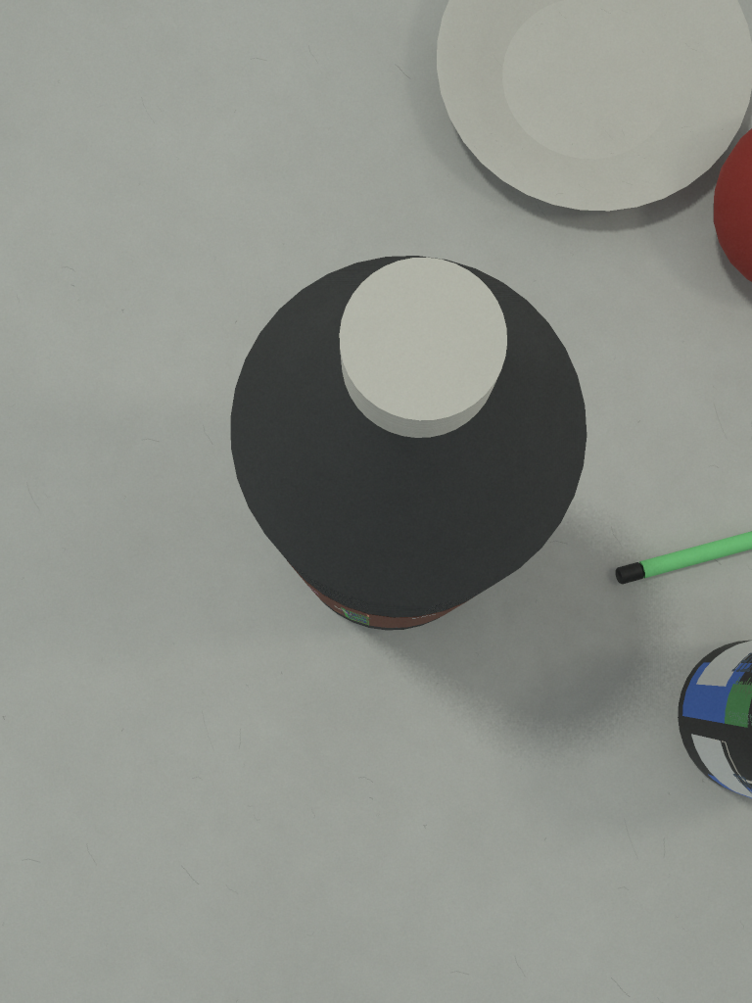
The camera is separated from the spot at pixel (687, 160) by 0.519 m.
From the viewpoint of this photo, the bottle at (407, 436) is 0.217 m away.
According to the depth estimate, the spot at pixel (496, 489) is 0.247 m from the camera.
